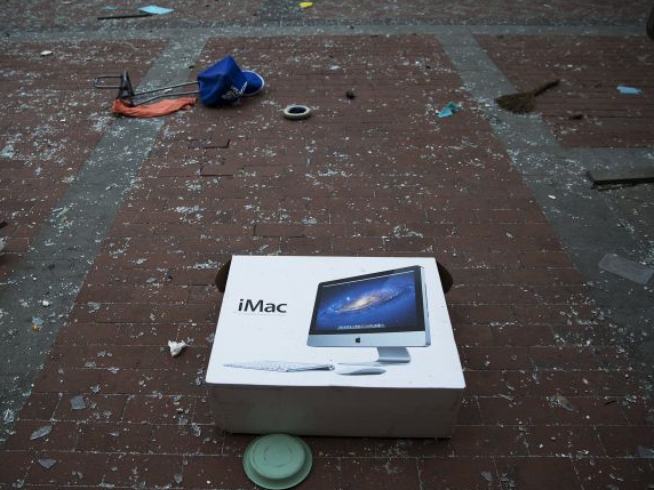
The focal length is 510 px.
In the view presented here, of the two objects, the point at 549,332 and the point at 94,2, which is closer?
the point at 549,332

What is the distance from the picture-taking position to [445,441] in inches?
90.9

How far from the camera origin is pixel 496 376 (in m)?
2.58

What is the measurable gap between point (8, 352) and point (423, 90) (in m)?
4.30

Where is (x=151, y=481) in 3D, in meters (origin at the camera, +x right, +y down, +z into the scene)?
(-0.75, 1.01, 2.14)

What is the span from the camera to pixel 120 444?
2262 mm

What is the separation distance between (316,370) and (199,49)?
205 inches

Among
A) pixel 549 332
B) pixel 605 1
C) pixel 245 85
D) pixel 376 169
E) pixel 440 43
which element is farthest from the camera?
pixel 605 1

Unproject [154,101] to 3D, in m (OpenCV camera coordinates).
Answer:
(-1.73, -1.45, 5.02)

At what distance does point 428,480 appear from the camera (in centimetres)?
217

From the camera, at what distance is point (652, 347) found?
2716mm

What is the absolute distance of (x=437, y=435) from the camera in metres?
2.30

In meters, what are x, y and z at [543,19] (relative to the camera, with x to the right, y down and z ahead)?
(2.96, -3.08, 7.06)

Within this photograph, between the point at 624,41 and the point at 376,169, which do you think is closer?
the point at 376,169

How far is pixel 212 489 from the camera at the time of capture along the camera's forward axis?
6.92ft

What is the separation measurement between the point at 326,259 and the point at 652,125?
3666 millimetres

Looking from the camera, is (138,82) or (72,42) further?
(72,42)

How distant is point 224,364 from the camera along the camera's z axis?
2163mm

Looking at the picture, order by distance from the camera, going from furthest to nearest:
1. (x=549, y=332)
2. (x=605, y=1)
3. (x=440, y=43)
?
(x=605, y=1)
(x=440, y=43)
(x=549, y=332)

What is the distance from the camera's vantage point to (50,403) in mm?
2416

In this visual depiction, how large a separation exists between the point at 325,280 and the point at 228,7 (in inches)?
254

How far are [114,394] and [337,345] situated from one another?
45.1 inches

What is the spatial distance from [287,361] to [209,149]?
2665mm
